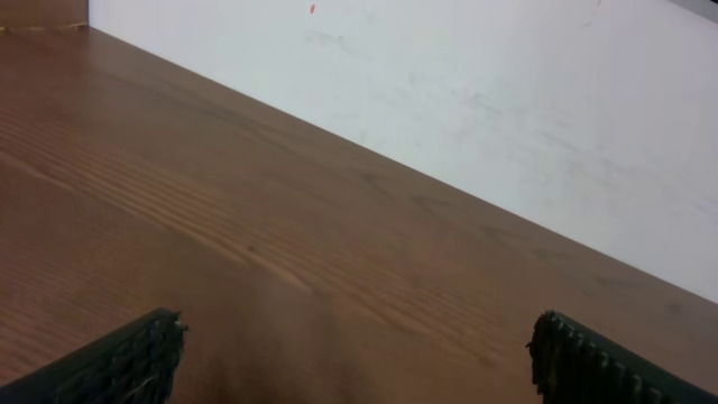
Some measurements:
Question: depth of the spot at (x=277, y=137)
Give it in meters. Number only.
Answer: 0.531

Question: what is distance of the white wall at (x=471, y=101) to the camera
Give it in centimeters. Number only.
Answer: 55.7

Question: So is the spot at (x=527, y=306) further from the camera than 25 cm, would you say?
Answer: Yes.

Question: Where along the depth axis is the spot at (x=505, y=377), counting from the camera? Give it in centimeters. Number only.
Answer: 32.3

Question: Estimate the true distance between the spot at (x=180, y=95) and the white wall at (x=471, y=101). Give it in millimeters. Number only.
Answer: 431

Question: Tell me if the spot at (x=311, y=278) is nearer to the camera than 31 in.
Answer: Yes.

